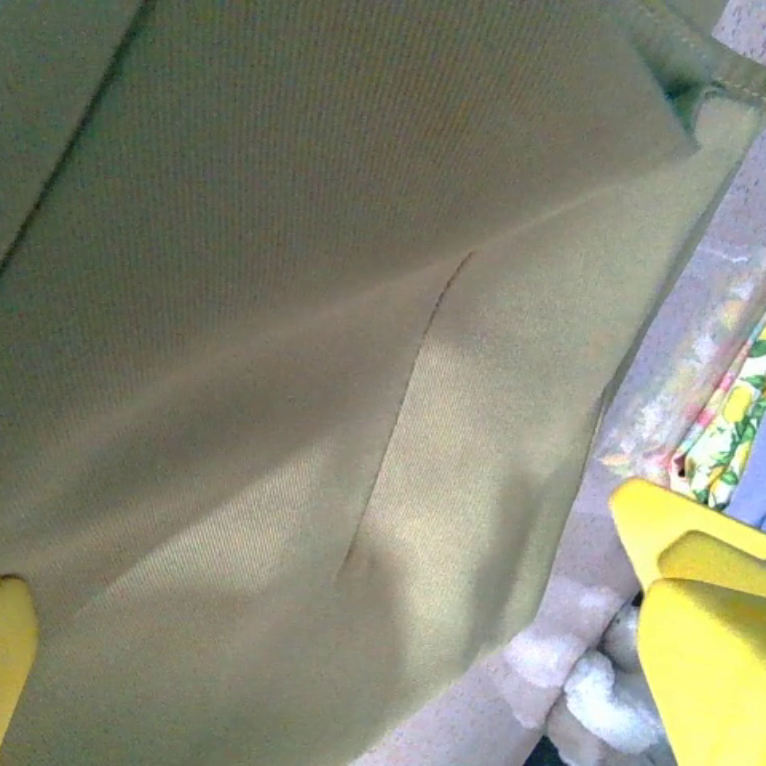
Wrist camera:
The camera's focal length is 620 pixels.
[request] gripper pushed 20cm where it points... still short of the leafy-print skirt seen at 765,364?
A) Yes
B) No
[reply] A
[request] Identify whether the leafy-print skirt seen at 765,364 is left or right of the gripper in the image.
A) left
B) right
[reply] B
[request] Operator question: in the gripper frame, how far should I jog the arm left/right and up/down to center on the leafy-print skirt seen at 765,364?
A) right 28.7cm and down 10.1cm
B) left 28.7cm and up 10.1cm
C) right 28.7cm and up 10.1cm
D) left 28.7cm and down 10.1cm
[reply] A
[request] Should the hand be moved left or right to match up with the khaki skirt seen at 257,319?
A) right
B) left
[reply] B
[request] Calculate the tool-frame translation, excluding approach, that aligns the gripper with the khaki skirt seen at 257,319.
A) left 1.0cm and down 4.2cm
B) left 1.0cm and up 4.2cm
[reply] B
